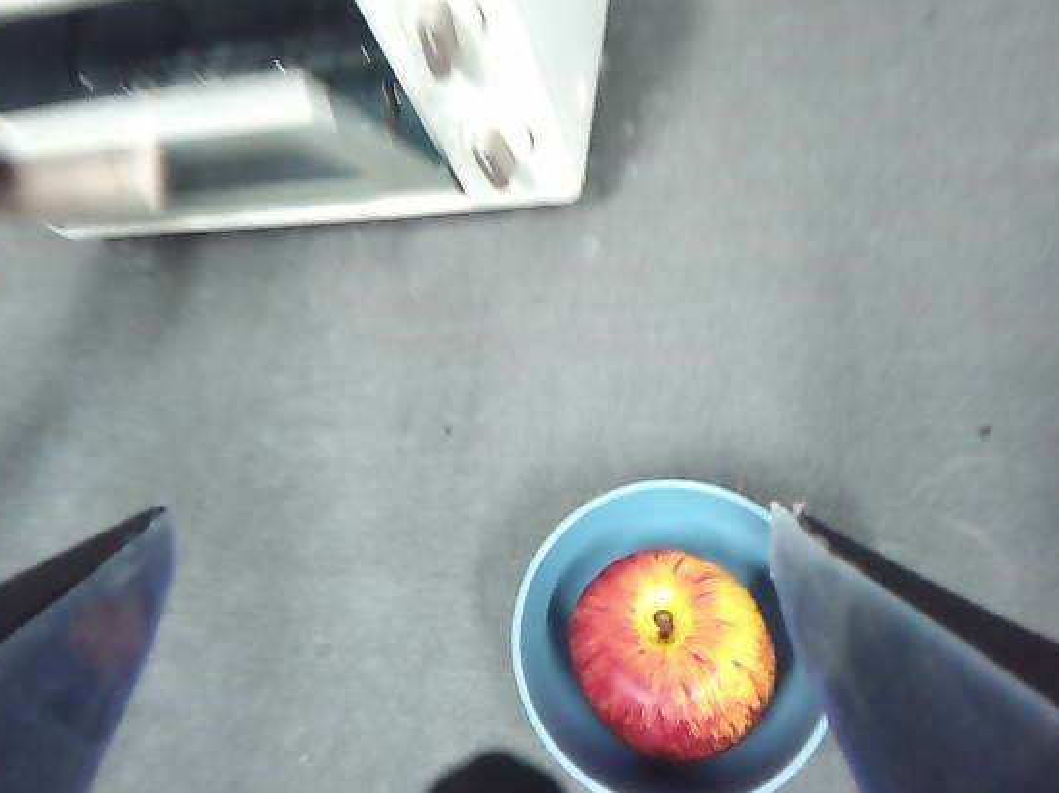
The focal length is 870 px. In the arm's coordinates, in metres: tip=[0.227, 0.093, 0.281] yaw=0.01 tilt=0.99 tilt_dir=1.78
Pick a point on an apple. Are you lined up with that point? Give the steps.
Apple: at (672, 645)
Spot straight below the gripper: (661, 772)
Error right in the image: about 0.011 m
Error up in the image: about 0.036 m
Image right, in the arm's axes = (cos(yaw), sin(yaw)) = (cos(0.01), sin(0.01)) = (1.000, 0.010)
Image up, in the arm's axes = (-sin(yaw), cos(yaw)) = (-0.010, 1.000)
Move = error right * image right + error up * image up = 0.011 * (1.000, 0.010) + 0.036 * (-0.010, 1.000) = (0.011, 0.036) m
Goal = tip + move = (0.227, 0.093) + (0.011, 0.036) = (0.238, 0.129) m
Length of the move = sqrt(0.011^2 + 0.036^2) = 0.038 m
Lined up (within 0.02 m)? 0.038 >= 0.02, so no
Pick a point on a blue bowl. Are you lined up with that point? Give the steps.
Blue bowl: at (706, 519)
Spot straight below the gripper: (661, 772)
Error right in the image: about 0.030 m
Error up in the image: about 0.092 m
Image right, in the arm's axes = (cos(yaw), sin(yaw)) = (cos(0.01), sin(0.01)) = (1.000, 0.010)
Image up, in the arm's axes = (-sin(yaw), cos(yaw)) = (-0.010, 1.000)
Move = error right * image right + error up * image up = 0.030 * (1.000, 0.010) + 0.092 * (-0.010, 1.000) = (0.029, 0.092) m
Goal = tip + move = (0.227, 0.093) + (0.029, 0.092) = (0.256, 0.185) m
Length of the move = sqrt(0.029^2 + 0.092^2) = 0.096 m
Lined up (within 0.02 m)? 0.096 >= 0.02, so no
